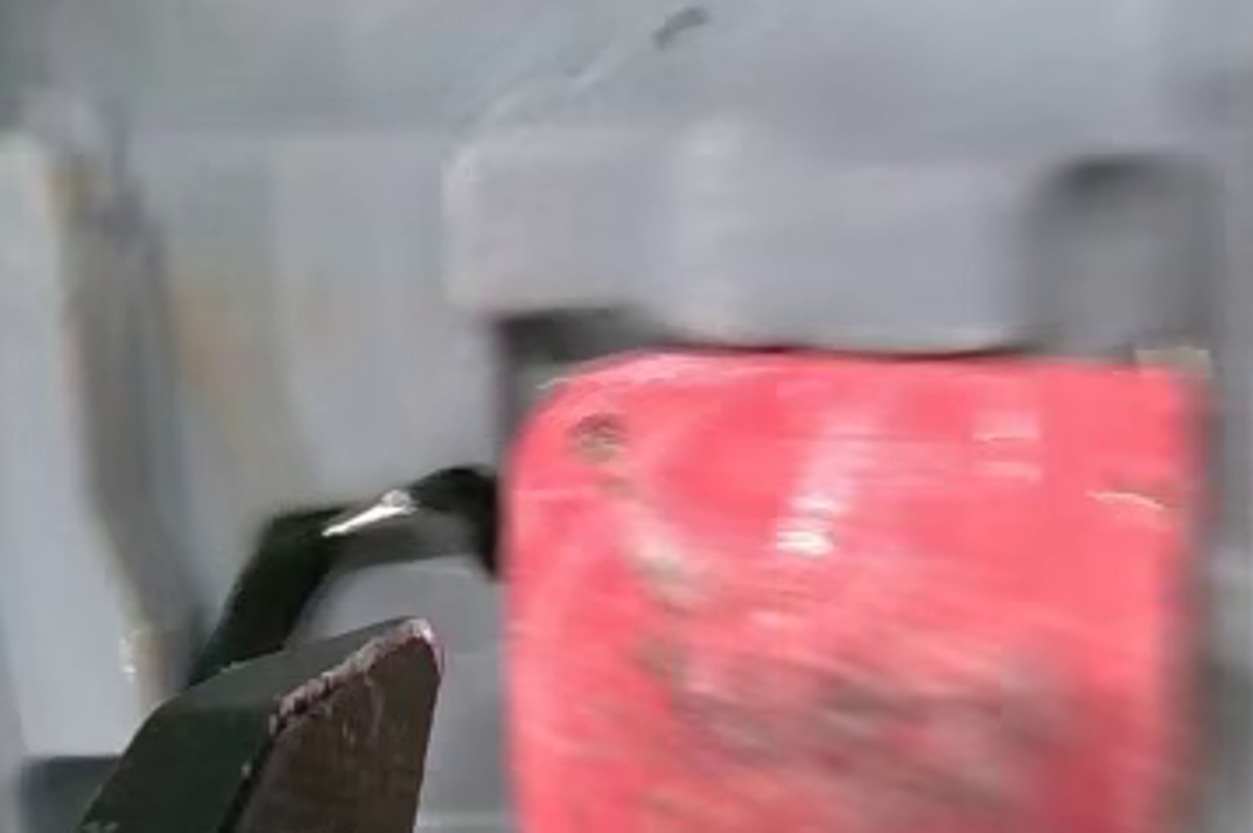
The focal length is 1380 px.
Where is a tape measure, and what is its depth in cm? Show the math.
Location: (848, 691)
Edges: (507, 691), (1186, 711)
Span in pixels = √((1186 - 507)² + (711 - 691)²) = 679 px
Actual span ≈ 5.5 cm
Depth = focal length × actual span / span in pixels = 1380 × 5.5 / 679 = 11.2 cm
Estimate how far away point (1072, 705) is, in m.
0.111
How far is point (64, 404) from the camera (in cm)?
11.2
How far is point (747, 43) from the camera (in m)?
0.115
